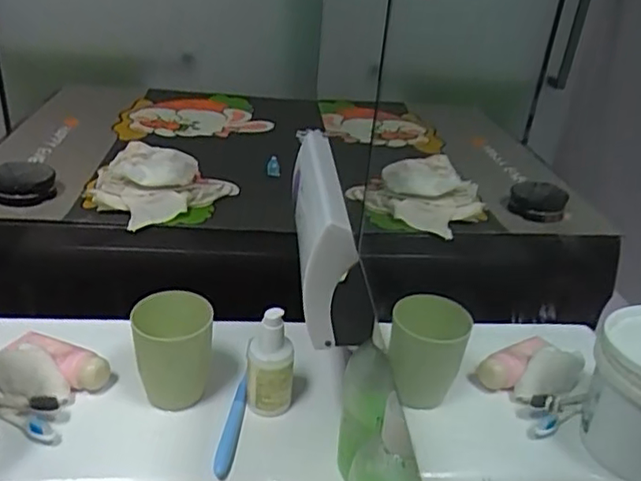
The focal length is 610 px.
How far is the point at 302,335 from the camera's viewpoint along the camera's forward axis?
0.756 meters

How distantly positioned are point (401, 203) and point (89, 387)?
464mm

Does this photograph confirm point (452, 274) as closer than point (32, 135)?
Yes

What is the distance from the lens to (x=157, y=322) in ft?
1.892

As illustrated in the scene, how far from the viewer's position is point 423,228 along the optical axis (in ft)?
2.719

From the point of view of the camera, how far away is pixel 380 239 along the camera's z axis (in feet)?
2.743

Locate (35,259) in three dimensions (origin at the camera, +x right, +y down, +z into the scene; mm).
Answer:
(-364, 25, 783)

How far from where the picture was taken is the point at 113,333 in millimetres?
710

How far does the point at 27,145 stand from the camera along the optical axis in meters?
1.293

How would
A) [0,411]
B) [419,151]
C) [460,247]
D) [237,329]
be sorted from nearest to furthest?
1. [0,411]
2. [237,329]
3. [460,247]
4. [419,151]

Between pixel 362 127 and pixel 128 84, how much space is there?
1.634 feet

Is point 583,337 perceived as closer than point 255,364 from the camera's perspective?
No

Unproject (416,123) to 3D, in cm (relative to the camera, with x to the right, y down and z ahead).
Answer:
(19.9, -24.2, 126.5)

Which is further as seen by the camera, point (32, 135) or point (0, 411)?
point (32, 135)

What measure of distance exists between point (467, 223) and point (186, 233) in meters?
0.387

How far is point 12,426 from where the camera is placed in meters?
0.583

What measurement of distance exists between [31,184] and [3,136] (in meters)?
0.590

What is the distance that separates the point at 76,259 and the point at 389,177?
0.437 m

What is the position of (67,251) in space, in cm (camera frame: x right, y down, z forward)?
(-32.5, 1.5, 78.6)

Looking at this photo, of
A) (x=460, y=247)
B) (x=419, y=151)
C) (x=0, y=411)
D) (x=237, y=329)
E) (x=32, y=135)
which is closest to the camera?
(x=0, y=411)

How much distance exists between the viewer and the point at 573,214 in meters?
0.911

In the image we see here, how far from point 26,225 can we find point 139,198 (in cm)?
14.3

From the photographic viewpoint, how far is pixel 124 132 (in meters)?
1.079
